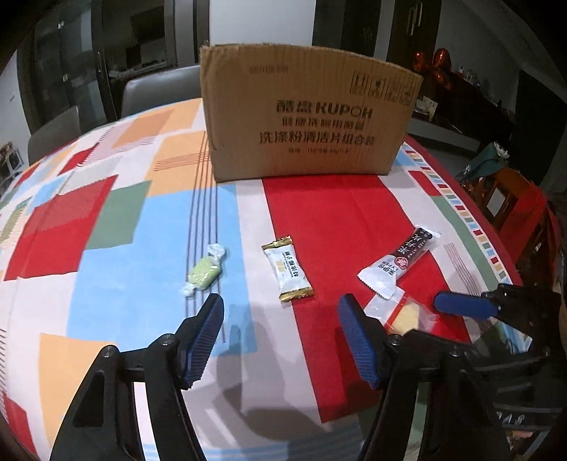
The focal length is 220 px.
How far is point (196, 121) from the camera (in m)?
0.368
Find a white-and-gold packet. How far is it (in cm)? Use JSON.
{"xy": [288, 268], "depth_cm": 16.4}
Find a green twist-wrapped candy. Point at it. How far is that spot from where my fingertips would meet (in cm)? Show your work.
Where the fingertips would meet: pixel (280, 298), depth ~ 13.1 cm
Green twist-wrapped candy: pixel (205, 271), depth ~ 15.8 cm
Forward = object depth - fingertip depth = 15.8 - 13.1 = 2.7 cm
Right of the fingertips ~ -5.8 cm
Down from the fingertips ~ -1.2 cm
Distance = sqrt(forward**2 + right**2 + down**2) = sqrt(2.7**2 + (-5.8)**2 + (-1.2)**2) = 6.5 cm
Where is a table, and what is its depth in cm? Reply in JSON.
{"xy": [106, 248], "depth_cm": 17.4}
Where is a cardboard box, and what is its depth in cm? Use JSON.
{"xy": [308, 110], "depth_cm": 18.2}
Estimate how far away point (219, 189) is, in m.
0.232
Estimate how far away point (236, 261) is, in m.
0.177
